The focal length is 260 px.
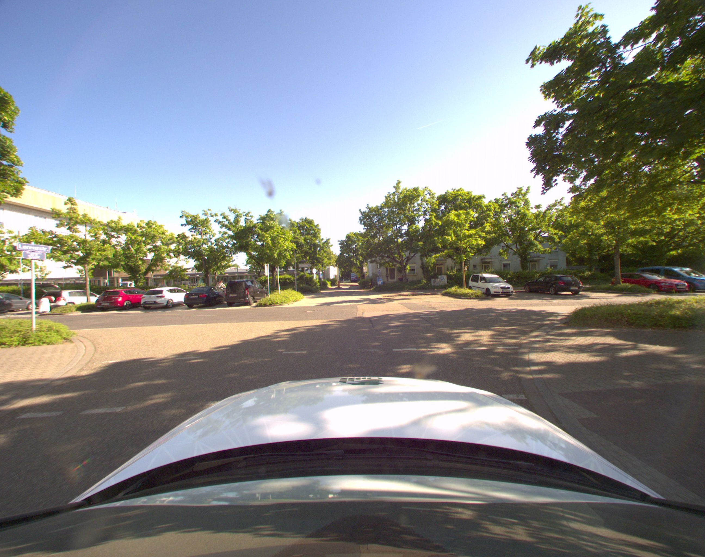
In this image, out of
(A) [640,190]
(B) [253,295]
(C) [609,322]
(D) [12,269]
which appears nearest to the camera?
(C) [609,322]

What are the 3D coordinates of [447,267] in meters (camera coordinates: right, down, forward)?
(12.84, -1.36, 37.52)

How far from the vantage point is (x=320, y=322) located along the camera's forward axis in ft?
30.3

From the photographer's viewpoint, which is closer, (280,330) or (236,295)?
(280,330)

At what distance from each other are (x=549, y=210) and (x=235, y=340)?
2780 centimetres

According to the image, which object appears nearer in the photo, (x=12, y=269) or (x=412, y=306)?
(x=412, y=306)

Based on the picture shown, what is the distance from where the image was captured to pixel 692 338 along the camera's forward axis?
17.1 ft

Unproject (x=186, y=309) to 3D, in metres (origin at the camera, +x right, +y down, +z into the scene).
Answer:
(-11.31, 2.13, 17.44)

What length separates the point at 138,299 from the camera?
19.5 metres

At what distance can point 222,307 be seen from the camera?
17.7 m

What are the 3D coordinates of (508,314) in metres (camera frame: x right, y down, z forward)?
(5.58, 1.36, 9.74)

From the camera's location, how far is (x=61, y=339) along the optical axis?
25.5 feet

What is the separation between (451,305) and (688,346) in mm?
8522

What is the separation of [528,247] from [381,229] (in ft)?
45.5

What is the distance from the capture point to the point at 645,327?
6.46 m

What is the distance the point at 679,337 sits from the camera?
17.6 ft

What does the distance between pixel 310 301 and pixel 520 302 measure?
42.9 feet

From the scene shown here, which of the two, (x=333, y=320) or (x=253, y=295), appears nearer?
(x=333, y=320)

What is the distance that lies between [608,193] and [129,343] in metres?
16.2

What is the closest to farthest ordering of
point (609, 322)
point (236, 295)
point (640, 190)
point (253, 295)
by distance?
point (609, 322)
point (640, 190)
point (236, 295)
point (253, 295)

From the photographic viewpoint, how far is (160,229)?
1193 inches

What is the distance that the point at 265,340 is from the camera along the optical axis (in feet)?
22.2

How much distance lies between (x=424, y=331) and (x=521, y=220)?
21.6 meters
